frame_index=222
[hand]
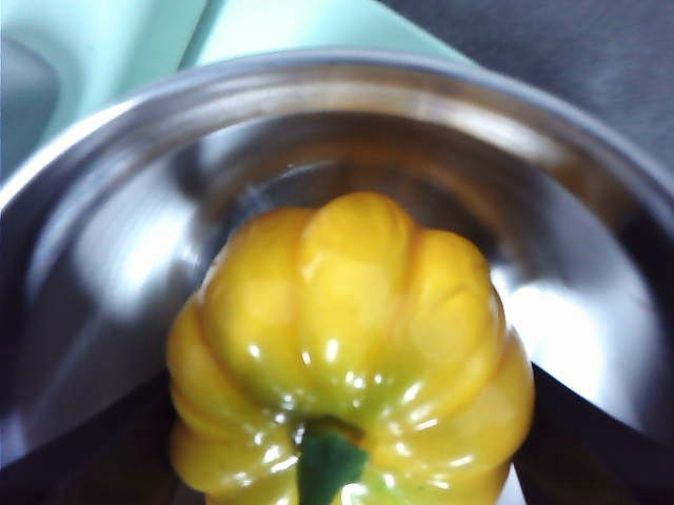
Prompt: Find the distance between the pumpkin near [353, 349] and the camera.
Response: 7.3 cm.

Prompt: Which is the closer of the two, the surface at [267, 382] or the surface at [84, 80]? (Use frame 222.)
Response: The surface at [267, 382].

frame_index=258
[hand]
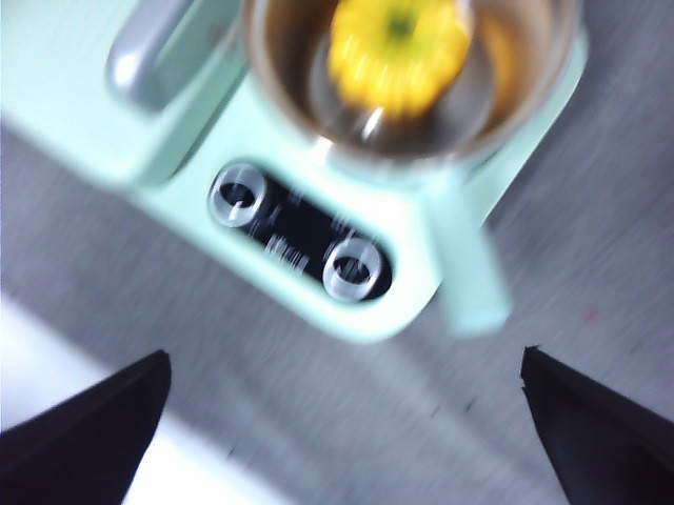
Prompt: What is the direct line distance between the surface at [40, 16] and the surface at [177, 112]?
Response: 10.6 cm.

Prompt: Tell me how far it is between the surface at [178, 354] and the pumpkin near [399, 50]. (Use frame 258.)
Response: 27.3 cm.

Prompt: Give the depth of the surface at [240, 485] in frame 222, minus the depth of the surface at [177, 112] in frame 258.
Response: -20.8 cm.

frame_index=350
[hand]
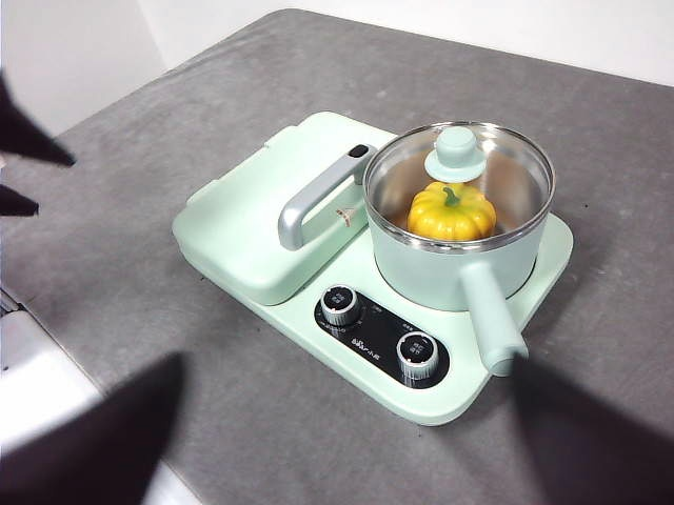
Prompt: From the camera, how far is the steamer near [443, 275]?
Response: 38.6 cm.

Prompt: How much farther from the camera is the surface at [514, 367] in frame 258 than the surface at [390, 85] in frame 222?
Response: 23.6 cm.

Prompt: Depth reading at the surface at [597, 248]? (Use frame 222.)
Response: 12.6 cm.

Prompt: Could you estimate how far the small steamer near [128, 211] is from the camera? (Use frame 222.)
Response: 11.9 cm.

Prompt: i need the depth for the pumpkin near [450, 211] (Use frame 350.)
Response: 43.3 cm.

